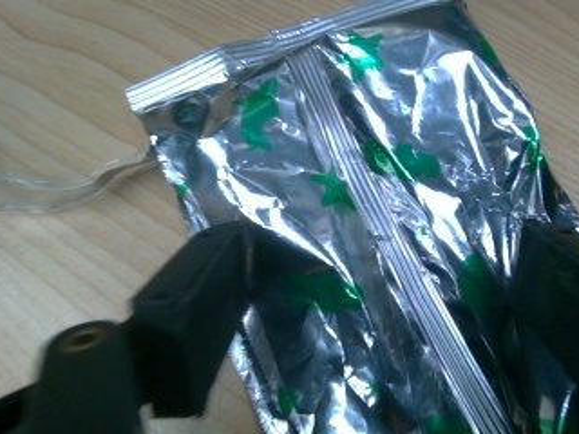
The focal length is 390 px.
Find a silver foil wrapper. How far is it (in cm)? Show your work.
Position in the image: (344, 132)
Edge pixels: (258, 285), (546, 169)
Size in pixels = sqrt((546 - 258)^2 + (285 - 169)^2) = 310 px
True size: about 7.3 cm
Distance from the camera = focal length * true size / size in pixels = 390 * 7.3 / 310 = 9.2 cm
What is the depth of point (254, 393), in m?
0.081
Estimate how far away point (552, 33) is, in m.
0.138
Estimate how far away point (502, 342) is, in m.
0.085
